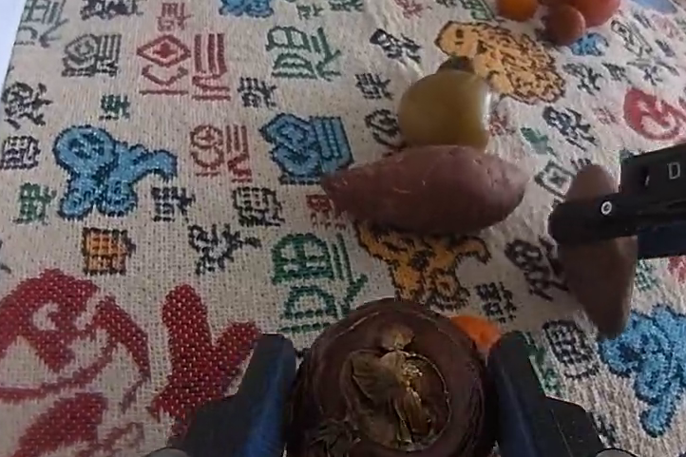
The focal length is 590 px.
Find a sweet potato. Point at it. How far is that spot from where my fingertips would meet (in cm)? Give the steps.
Where the fingertips would meet: at (386, 354), depth ~ 13.1 cm
Sweet potato: at (423, 187), depth ~ 24.8 cm
Ahead = object depth - fingertip depth = 24.8 - 13.1 = 11.7 cm
Right of the fingertips ~ 1.6 cm
Down from the fingertips ~ -4.1 cm
Distance = sqrt(ahead**2 + right**2 + down**2) = sqrt(11.7**2 + 1.6**2 + (-4.1)**2) = 12.5 cm
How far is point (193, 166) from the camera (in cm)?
26.1
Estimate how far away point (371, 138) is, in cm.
30.4
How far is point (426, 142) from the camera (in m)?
0.277
